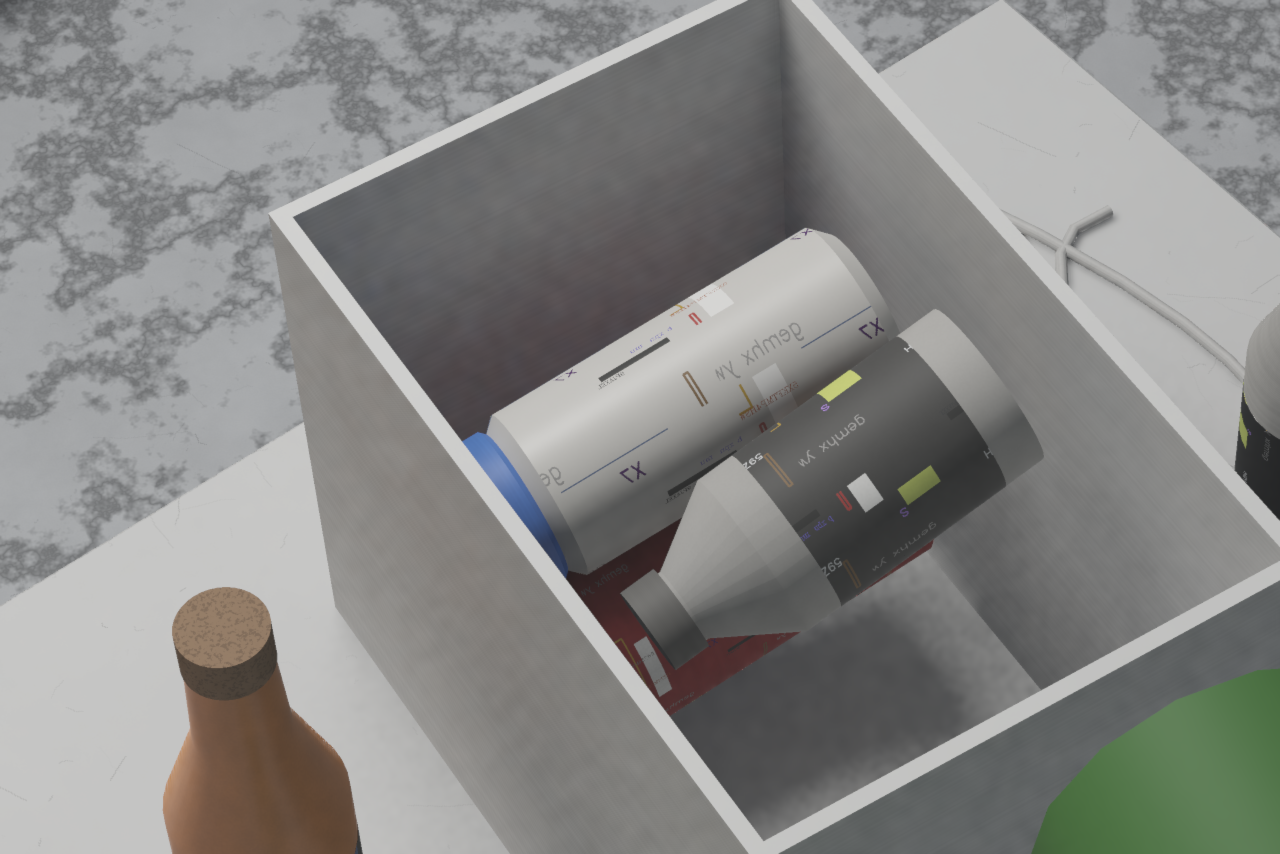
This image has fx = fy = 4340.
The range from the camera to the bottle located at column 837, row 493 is one hundred thirty-five centimetres.
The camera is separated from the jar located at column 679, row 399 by one hundred forty-two centimetres.
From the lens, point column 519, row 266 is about one hundred fifty centimetres away.
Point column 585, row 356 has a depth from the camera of one hundred fifty-six centimetres.
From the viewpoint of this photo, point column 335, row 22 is two hundred seventy-two centimetres away.
